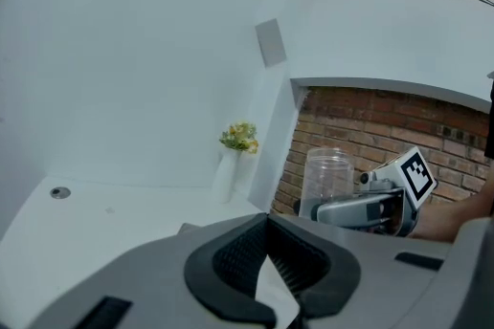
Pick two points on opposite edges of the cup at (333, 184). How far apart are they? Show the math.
True size ≈ 6.0 cm
Opposite edges: (303, 181), (353, 187)
Size in the image = √((353 − 303)² + (187 − 181)²) = 50 px
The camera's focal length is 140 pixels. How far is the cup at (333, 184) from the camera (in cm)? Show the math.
Distance from the camera = focal length × true size / size in the image = 140 × 6.0 / 50 = 16.8 cm
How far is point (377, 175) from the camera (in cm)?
18.6
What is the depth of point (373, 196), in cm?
13.3
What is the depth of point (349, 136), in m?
0.62
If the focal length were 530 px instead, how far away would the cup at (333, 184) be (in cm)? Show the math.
Distance from the camera = focal length × true size / size in the image = 530 × 6.0 / 50 = 63.6 cm
